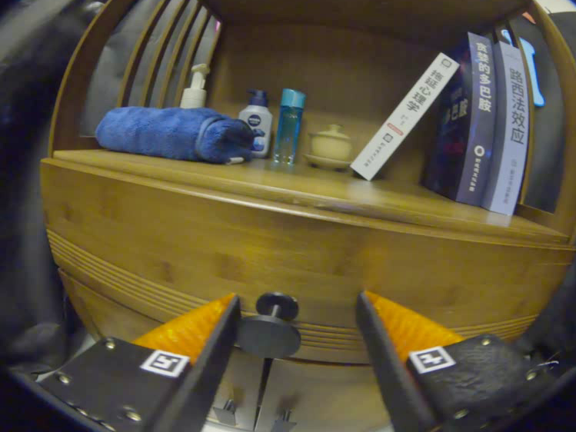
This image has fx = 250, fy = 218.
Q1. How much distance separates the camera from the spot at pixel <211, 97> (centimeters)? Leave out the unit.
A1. 44.4

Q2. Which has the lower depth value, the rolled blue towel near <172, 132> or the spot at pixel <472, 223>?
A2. spot at pixel <472, 223>

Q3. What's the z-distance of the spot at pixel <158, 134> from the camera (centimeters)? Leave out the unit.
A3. 20.6

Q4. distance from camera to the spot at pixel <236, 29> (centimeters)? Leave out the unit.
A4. 39.2

